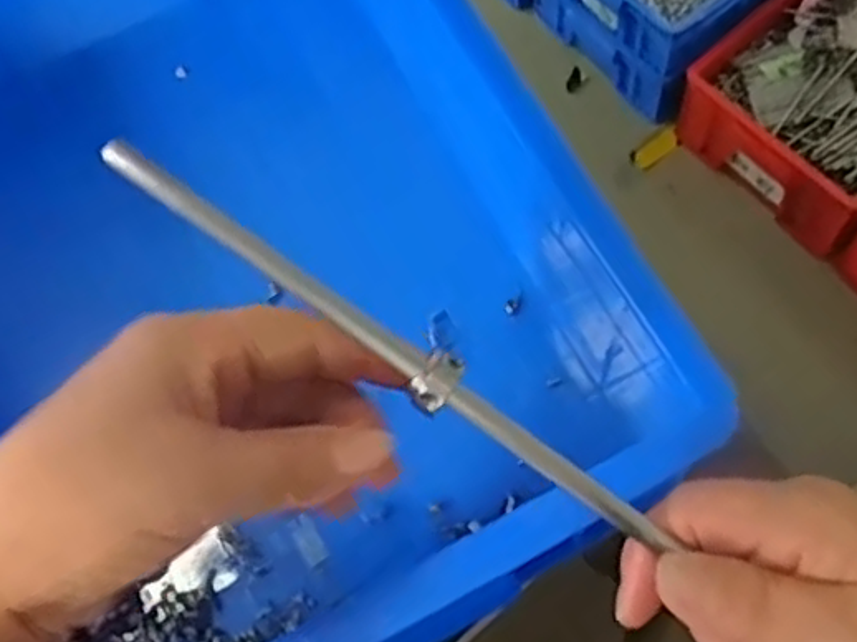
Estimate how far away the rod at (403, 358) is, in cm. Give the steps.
Endpoints: (111, 141), (666, 553)
Physical size ≈ 20.9 cm
Size in the image = √((666 − 111)² + (553 − 141)²) = 691 px
Focal length ≈ 920 px
Depth = focal length × physical size / size in the image = 920 × 20.9 / 691 = 27.8 cm
